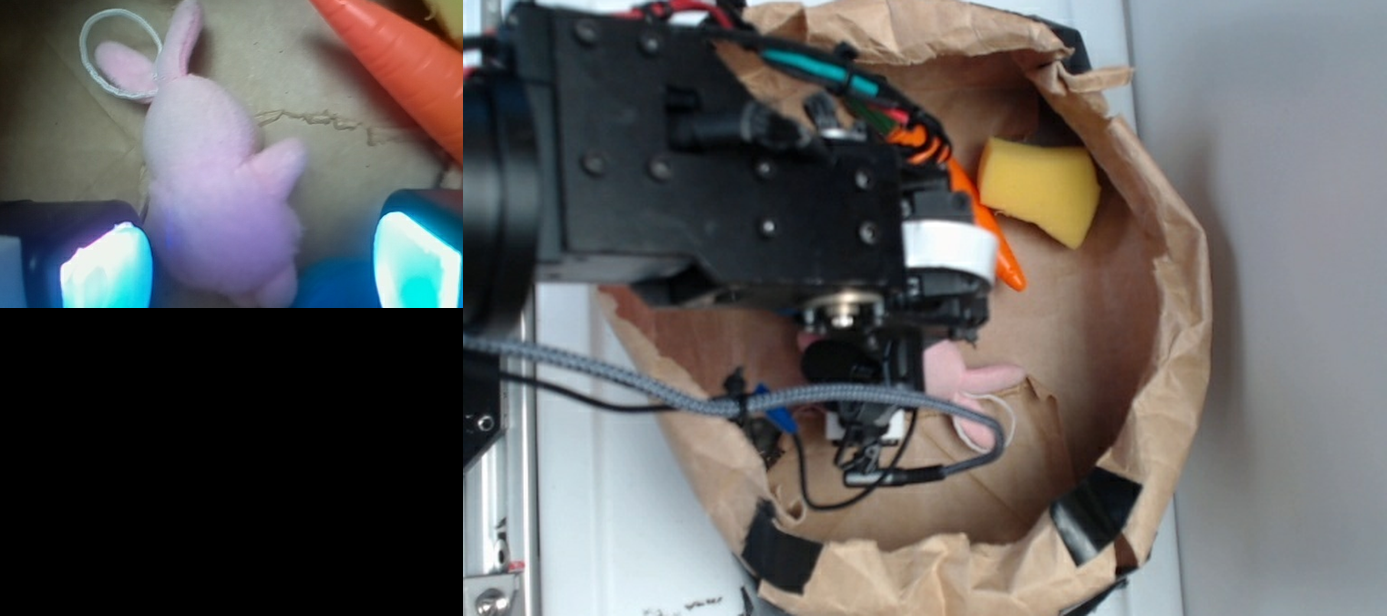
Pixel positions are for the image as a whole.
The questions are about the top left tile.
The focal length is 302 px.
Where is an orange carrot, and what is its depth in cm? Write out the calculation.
Location: (434, 84)
Opposite edges: (399, 102), (449, 45)
Size in pixels = sqrt((449 - 399)^2 + (102 - 45)^2) = 76 px
Physical size: about 2.3 cm
Depth = focal length * physical size / size in pixels = 302 * 2.3 / 76 = 9.1 cm
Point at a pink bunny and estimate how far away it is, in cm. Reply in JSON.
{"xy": [210, 189], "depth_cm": 7.9}
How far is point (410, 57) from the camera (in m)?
0.087
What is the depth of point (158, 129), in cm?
8.6
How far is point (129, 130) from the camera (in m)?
0.113
